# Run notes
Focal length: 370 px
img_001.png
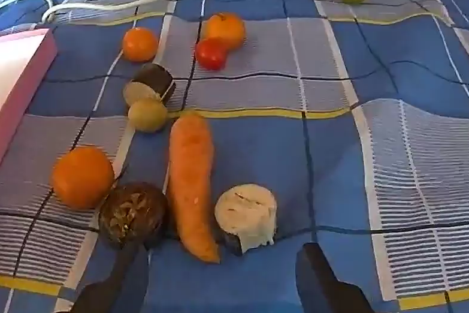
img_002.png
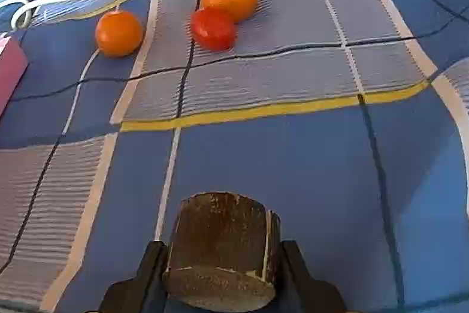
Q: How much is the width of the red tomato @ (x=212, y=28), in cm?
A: Something like 3.0 centimeters.
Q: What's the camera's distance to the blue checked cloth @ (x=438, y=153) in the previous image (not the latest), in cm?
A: 23.8 centimeters from the camera.
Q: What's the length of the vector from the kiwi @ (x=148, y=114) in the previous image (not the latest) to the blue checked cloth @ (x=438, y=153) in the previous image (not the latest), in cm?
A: They're about 21.6 centimeters apart.
